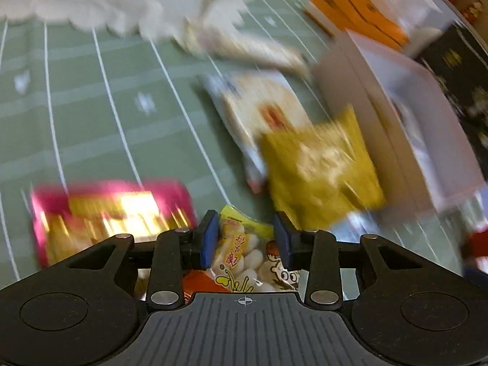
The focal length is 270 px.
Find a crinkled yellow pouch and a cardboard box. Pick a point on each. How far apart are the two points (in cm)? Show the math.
Crinkled yellow pouch: at (322, 176), depth ≈ 16.9 cm
Cardboard box: at (358, 71), depth ≈ 23.4 cm
Difference across the image ≈ 11.0 cm
Depth difference = 23.4 - 16.9 = 6.5 cm
Total distance = sqrt(difference across the image^2 + depth difference^2) = sqrt(11.0^2 + 6.5^2) = 12.8 cm
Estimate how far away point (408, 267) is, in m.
0.070
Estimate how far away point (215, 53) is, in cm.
24.3
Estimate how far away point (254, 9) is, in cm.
32.2
